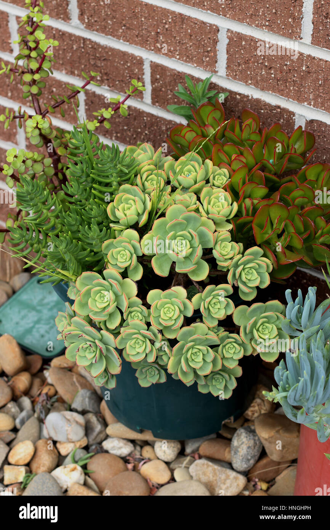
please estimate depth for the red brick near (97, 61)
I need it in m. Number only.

1.290

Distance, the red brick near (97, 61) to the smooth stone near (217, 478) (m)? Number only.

0.704

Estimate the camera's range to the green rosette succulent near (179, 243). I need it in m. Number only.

0.978

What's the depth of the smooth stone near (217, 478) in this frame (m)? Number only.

1.196

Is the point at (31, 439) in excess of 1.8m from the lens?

No

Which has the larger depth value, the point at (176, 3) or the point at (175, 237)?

point at (176, 3)

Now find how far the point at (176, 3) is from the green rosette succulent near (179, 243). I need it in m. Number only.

0.416

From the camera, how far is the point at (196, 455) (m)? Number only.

1.253

